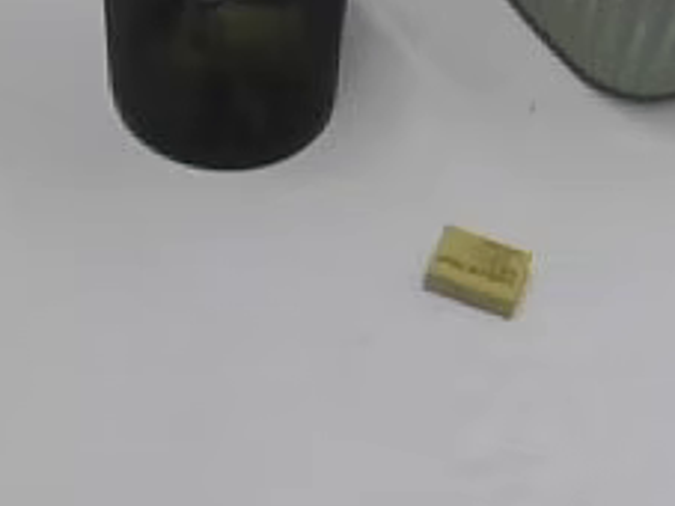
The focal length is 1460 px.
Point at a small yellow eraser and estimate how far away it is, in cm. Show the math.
Location: (474, 272)
Opposite edges: (434, 256), (524, 287)
Size in the image = √((524 - 434)² + (287 - 256)²) = 95 px
Actual size ≈ 3.2 cm
Distance from the camera = focal length × actual size / size in the image = 1460 × 3.2 / 95 = 49.2 cm
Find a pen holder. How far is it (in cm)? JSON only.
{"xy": [224, 34], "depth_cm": 45.3}
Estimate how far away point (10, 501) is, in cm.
42.5
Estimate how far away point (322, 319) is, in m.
0.479
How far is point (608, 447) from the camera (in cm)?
47.4
